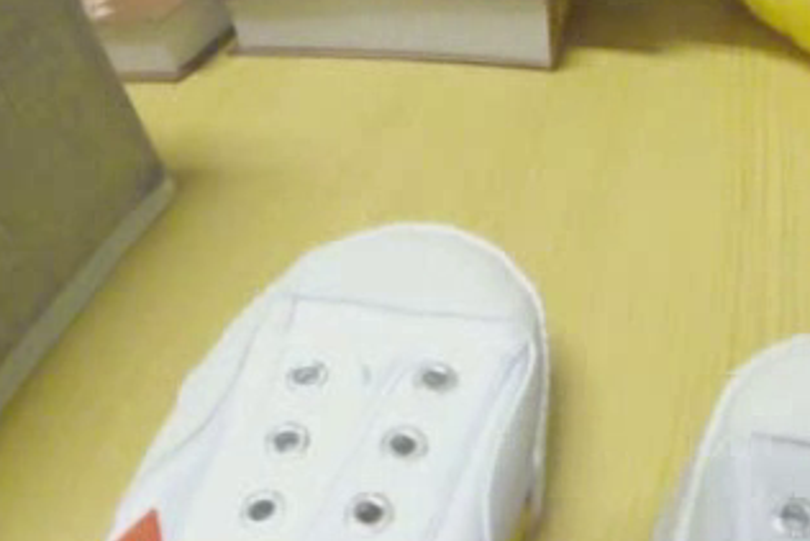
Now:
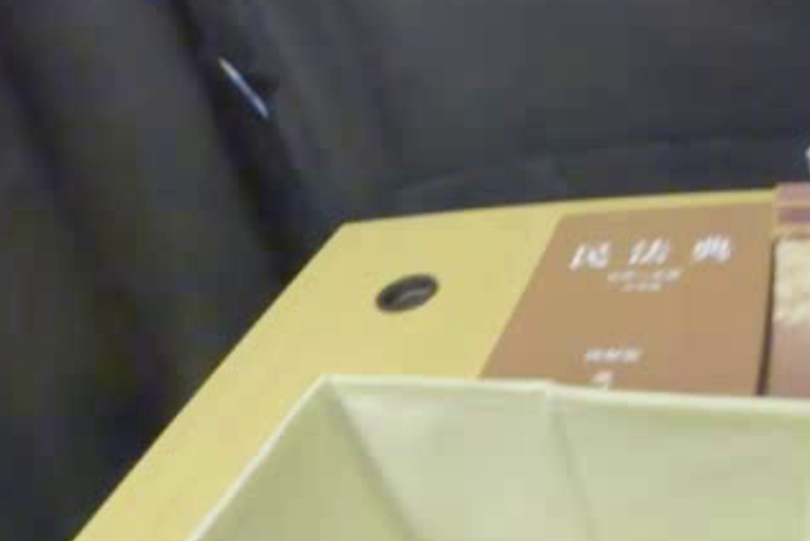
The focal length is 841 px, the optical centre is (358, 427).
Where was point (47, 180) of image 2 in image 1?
out of view
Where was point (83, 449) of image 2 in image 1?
out of view
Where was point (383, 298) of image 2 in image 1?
out of view
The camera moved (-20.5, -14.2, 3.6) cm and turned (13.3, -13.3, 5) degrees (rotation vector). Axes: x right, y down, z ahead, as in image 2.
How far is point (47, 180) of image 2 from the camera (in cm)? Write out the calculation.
Match in image 1: out of view, so can't triangulate
Estimated depth ≈ 77.4 cm
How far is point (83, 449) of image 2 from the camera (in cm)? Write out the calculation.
Match in image 1: out of view, so can't triangulate
Estimated depth ≈ 85.1 cm
